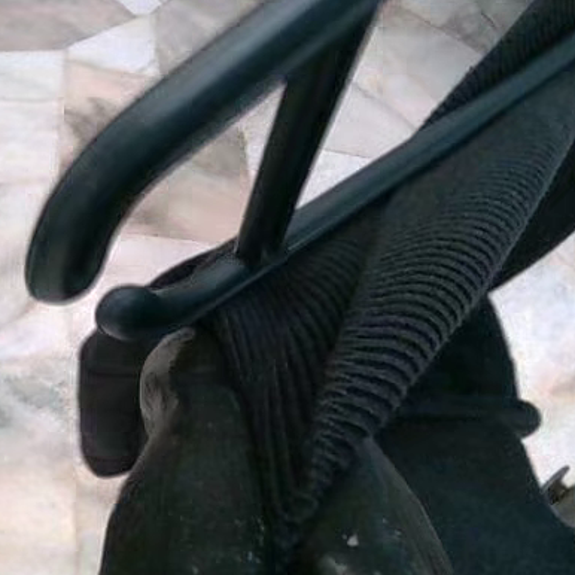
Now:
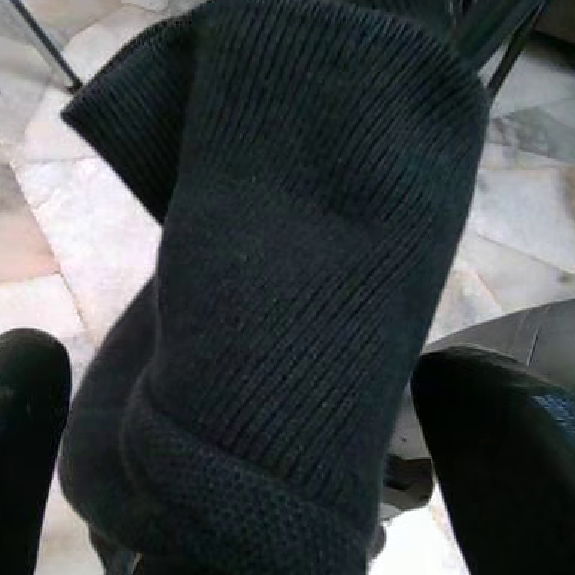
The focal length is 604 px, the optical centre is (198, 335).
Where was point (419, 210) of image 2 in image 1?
moved
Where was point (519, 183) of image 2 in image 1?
out of view
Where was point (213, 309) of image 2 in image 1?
moved
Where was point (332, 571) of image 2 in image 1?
on the gripper
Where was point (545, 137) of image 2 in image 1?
out of view
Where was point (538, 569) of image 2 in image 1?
on the gripper
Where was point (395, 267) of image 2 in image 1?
moved
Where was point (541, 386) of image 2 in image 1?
on the gripper
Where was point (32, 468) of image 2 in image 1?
on the gripper
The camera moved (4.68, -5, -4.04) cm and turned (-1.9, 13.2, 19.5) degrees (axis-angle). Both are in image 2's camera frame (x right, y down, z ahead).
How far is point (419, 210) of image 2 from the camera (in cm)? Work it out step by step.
In image 1: it moved, so can't triangulate
Depth ~ 7.5 cm
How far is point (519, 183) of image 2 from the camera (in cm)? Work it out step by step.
In image 1: out of view, so can't triangulate
Depth ~ 114.1 cm
